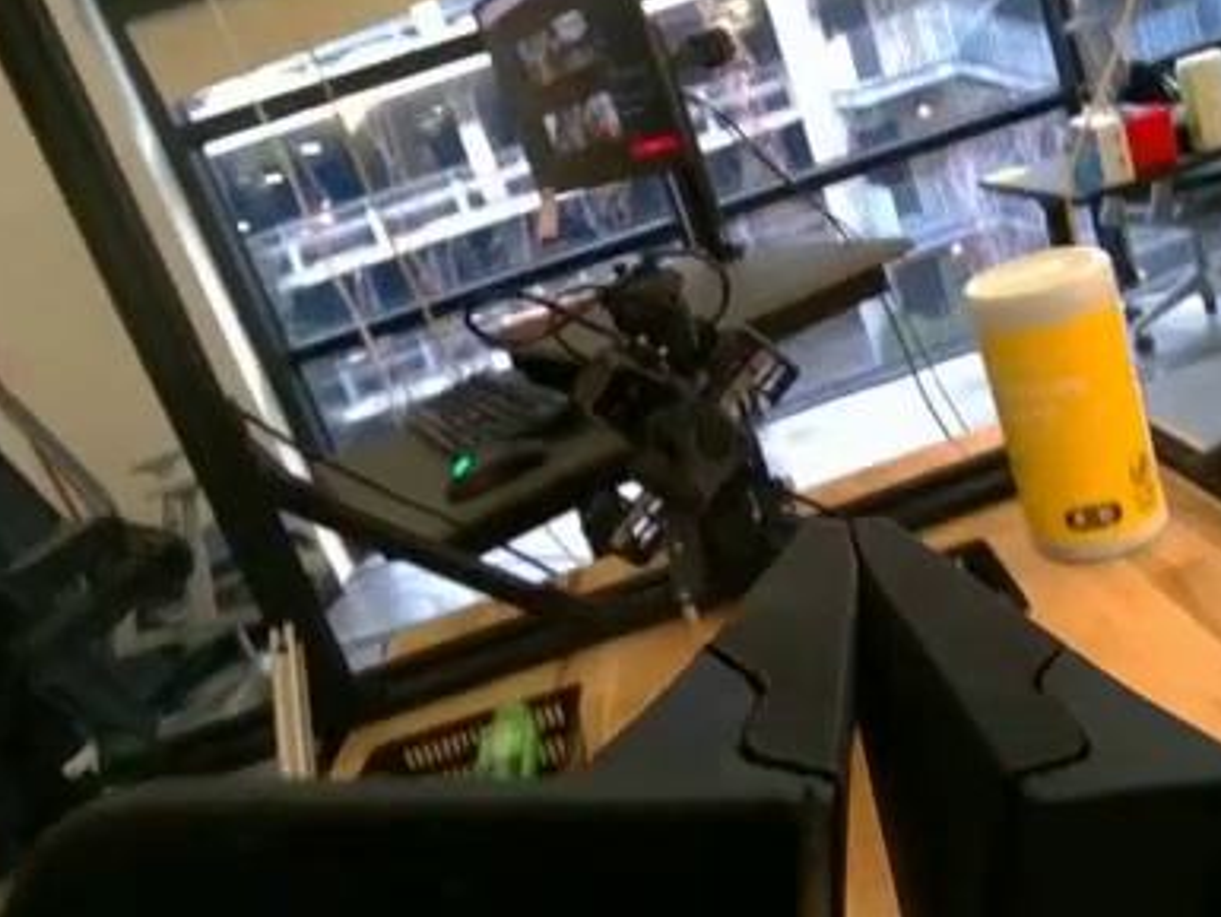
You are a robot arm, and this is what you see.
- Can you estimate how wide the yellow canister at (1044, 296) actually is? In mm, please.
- 100 millimeters
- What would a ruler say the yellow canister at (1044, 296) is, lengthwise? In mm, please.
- 224 millimeters
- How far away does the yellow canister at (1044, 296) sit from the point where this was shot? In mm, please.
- 703 millimeters
